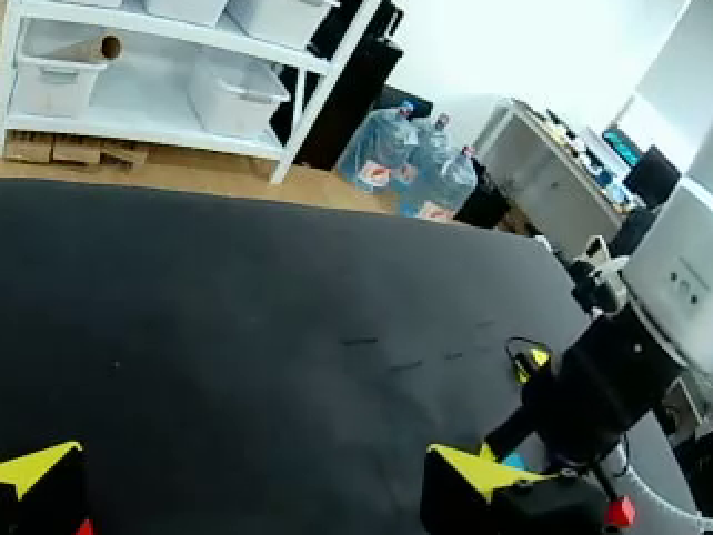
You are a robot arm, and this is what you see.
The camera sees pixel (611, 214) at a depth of 2.389 m.
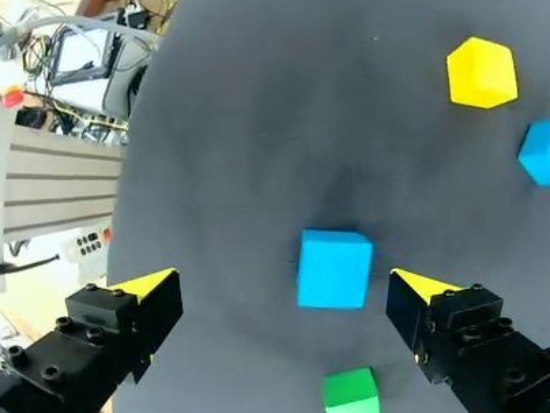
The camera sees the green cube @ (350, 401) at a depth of 0.125 m.
